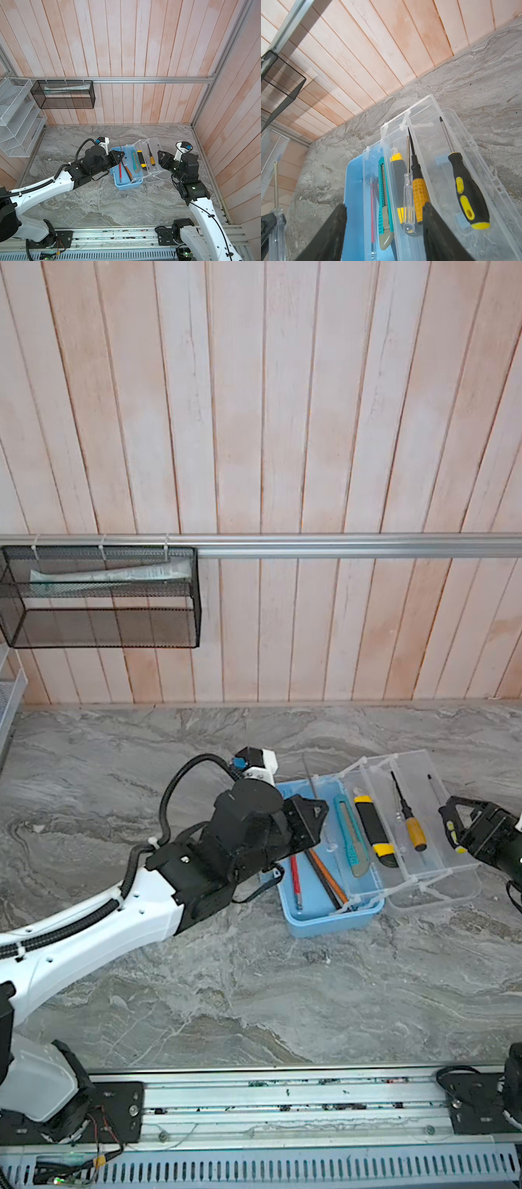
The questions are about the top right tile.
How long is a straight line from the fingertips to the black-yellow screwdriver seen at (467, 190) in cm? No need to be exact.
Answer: It measures 12 cm.
